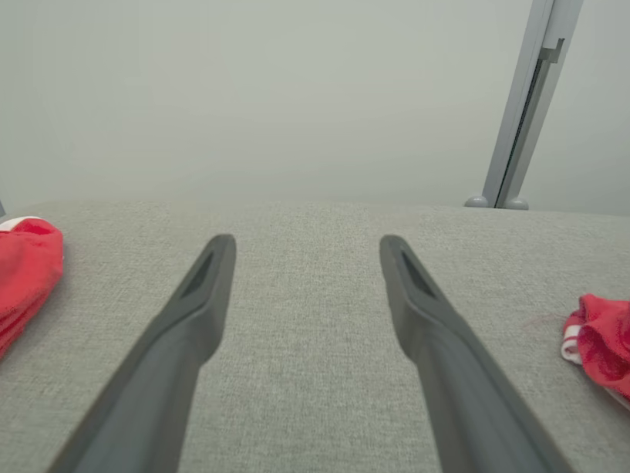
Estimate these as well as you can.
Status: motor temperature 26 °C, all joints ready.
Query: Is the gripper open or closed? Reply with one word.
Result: Open
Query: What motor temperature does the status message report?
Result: 26 °C
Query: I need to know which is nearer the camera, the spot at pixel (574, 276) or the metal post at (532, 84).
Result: The spot at pixel (574, 276).
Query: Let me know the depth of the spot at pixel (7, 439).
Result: ~7 inches.
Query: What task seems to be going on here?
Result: The gripper seems to be set up for handling the red cloth items on the surface.
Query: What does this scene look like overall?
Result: Two dark grey gripper fingers reach out over a flat surface covered in grey fabric. Bunched-up red cloth with some white on it shows at the left and right edges. Behind the surface are a plain pale backdrop and a slanted metal post.
